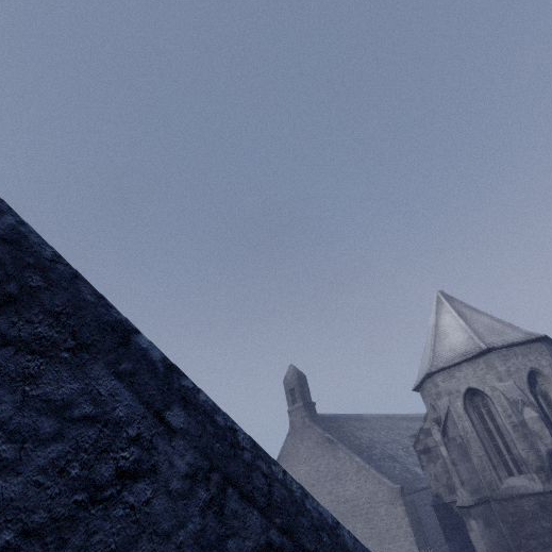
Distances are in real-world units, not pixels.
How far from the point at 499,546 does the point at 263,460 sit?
53.2 ft

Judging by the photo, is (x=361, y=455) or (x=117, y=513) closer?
(x=117, y=513)

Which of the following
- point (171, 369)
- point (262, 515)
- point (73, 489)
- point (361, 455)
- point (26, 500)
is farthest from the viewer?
point (361, 455)

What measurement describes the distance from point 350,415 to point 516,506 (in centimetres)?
1812

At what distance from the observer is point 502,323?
16.5 metres

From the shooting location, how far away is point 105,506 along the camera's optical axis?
1.22 meters

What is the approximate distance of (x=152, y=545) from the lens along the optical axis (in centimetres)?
124

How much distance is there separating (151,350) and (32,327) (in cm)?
53

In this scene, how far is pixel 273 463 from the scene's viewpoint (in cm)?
183

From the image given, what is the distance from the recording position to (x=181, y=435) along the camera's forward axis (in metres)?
1.52

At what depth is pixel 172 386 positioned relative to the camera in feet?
5.47

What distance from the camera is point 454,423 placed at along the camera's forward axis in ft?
48.5

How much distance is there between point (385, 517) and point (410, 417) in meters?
19.4

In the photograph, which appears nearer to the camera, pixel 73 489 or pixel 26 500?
pixel 26 500

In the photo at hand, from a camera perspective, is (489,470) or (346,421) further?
(346,421)

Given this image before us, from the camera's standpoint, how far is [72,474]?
3.98 ft

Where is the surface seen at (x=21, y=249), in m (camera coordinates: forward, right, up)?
(1.58, -1.18, 0.12)

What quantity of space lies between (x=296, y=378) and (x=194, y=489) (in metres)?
26.8

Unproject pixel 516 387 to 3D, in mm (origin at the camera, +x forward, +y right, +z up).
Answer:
(13659, 9770, -4588)

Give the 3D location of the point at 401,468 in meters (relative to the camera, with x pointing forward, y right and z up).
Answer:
(22.35, 8.39, -12.94)

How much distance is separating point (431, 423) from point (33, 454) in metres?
16.8

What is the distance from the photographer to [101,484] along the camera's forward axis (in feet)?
4.09

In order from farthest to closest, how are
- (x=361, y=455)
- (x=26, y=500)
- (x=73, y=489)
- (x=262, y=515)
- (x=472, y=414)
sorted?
1. (x=361, y=455)
2. (x=472, y=414)
3. (x=262, y=515)
4. (x=73, y=489)
5. (x=26, y=500)
